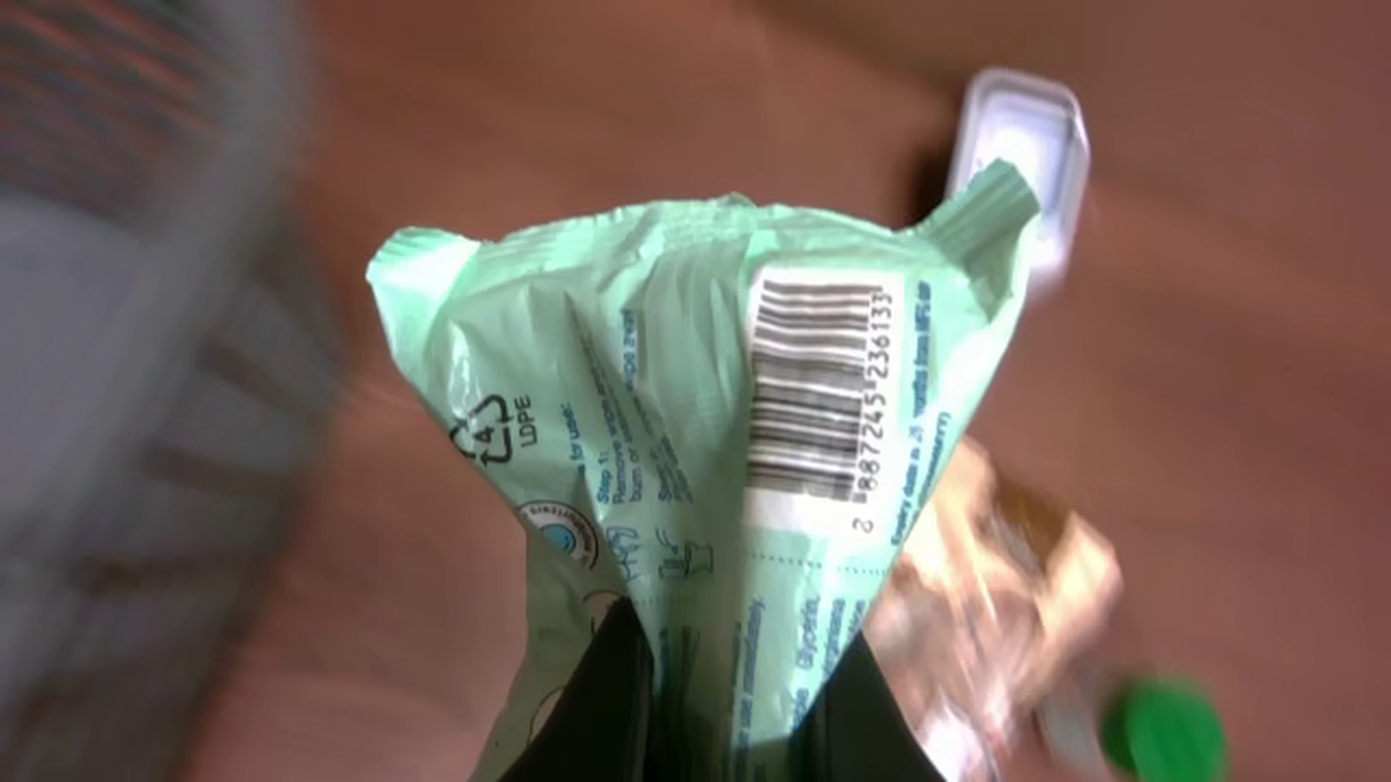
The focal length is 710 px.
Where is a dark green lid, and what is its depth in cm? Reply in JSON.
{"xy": [1161, 724], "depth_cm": 40.6}
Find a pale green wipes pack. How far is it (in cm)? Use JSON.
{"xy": [698, 368], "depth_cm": 7.9}
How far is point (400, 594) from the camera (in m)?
0.411
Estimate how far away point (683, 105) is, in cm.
52.4
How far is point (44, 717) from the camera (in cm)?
33.9
